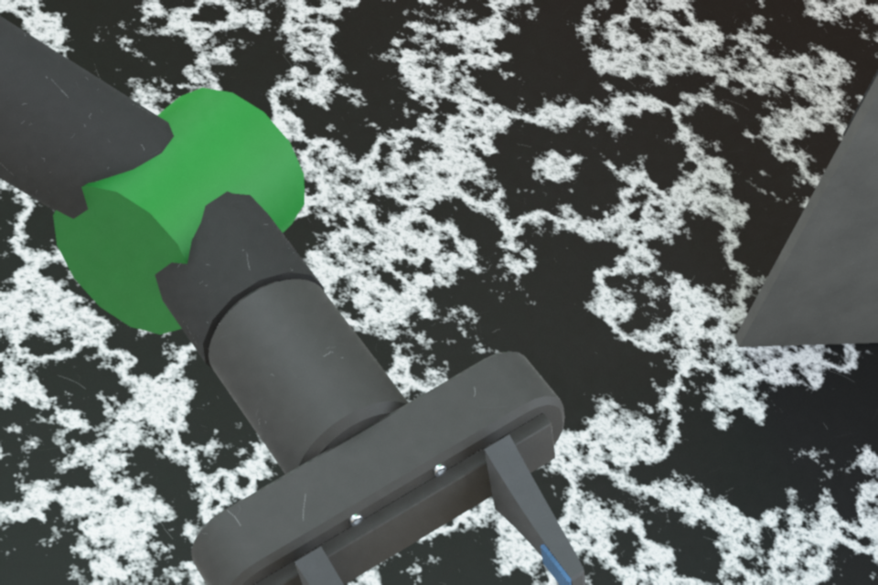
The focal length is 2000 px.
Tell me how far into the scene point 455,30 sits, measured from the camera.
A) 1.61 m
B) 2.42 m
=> B
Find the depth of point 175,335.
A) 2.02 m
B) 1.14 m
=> A
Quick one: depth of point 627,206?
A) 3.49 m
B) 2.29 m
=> B
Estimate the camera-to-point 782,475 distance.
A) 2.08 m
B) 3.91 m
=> A
